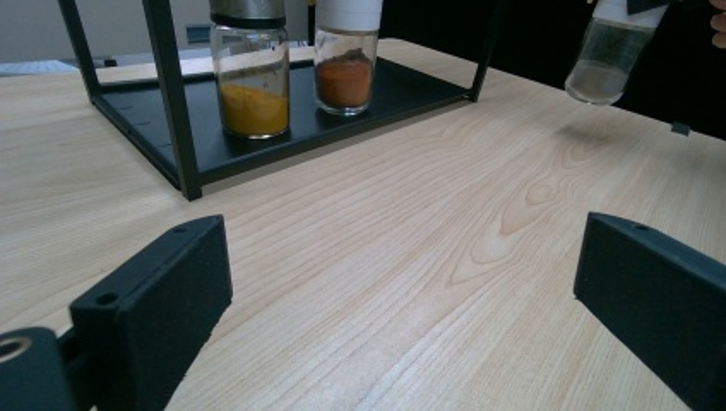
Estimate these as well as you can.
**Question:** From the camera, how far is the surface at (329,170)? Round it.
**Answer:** 33 centimeters

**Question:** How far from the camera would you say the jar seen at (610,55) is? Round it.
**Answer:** 40 centimeters

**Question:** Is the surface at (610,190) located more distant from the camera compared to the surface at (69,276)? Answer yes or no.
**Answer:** Yes

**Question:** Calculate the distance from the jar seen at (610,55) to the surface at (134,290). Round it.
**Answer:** 49 centimeters

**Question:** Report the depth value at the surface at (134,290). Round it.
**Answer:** 6 centimeters

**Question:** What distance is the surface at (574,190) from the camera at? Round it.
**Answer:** 34 centimeters

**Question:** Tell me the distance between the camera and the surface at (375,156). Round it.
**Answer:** 35 centimeters

